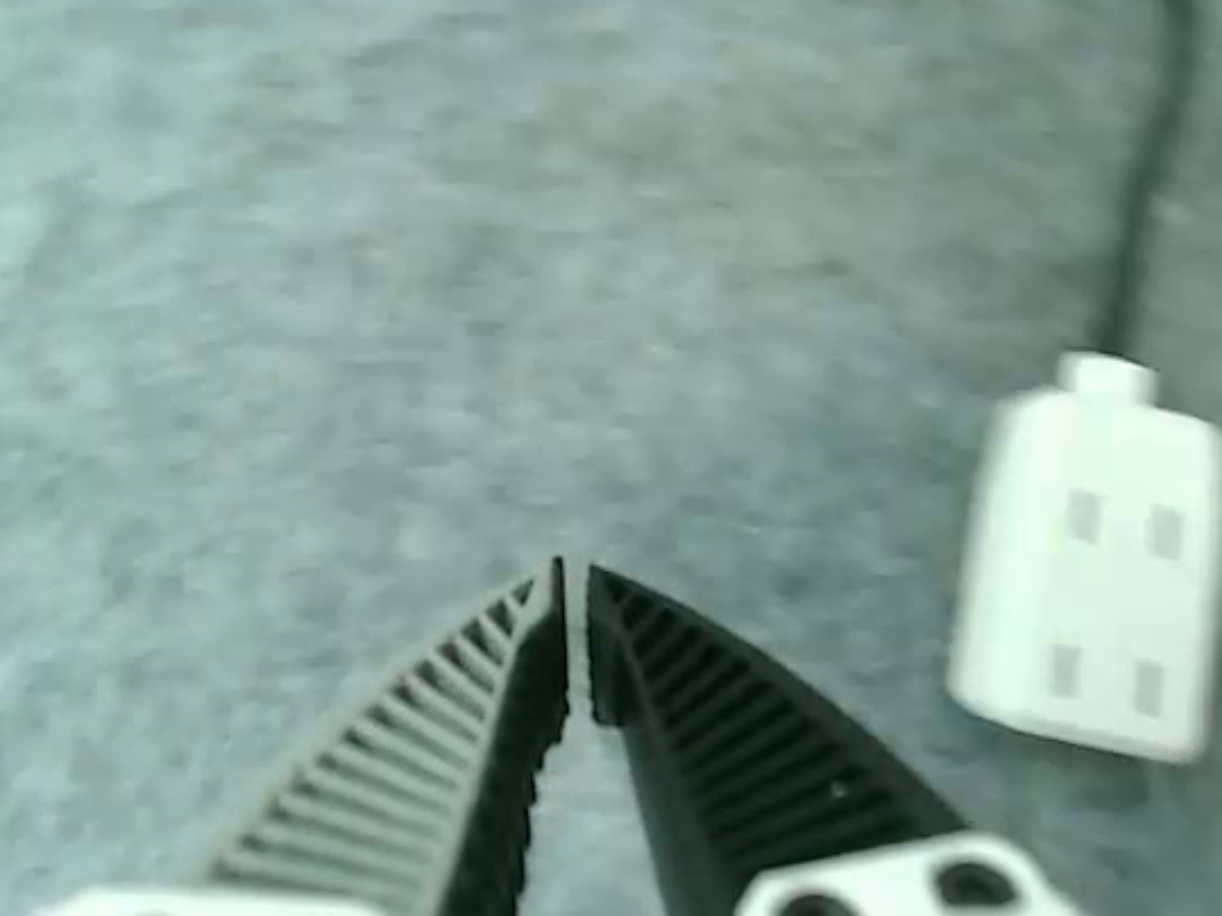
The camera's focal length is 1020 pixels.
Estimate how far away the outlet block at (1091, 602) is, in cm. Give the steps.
True size: about 5.6 cm
Endpoints: (1073, 742), (1124, 358)
Apparent size = sqrt((1124 - 1073)^2 + (742 - 358)^2) = 387 px
Distance = focal length * true size / apparent size = 1020 * 5.6 / 387 = 14.8 cm
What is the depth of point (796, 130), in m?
0.174
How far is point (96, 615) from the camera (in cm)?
16.6
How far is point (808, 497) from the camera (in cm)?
16.5
